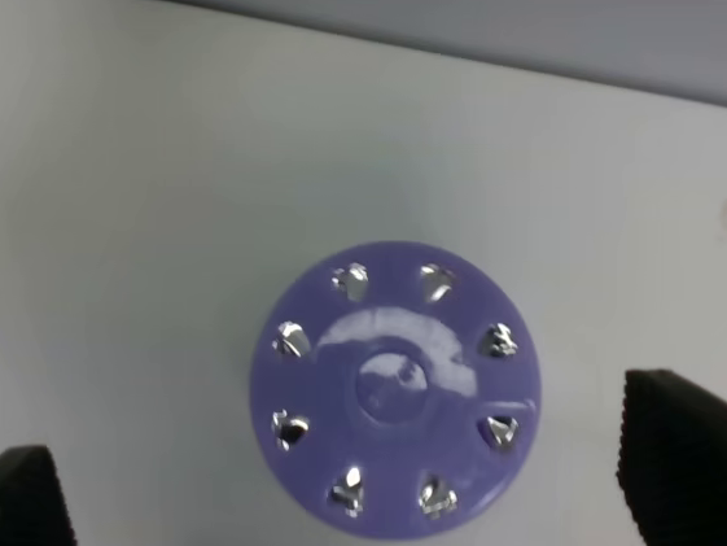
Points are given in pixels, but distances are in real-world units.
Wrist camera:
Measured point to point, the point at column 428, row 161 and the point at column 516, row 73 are 1.7 inches apart.
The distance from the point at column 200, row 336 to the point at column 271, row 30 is 4.5 inches.
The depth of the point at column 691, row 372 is 10.0 inches.
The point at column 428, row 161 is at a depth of 10.9 inches.
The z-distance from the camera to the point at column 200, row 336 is 10.6 inches.
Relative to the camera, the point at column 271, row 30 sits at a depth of 11.4 inches.
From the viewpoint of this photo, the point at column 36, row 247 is 11.2 inches away.
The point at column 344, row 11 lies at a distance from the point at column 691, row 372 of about 6.5 inches.
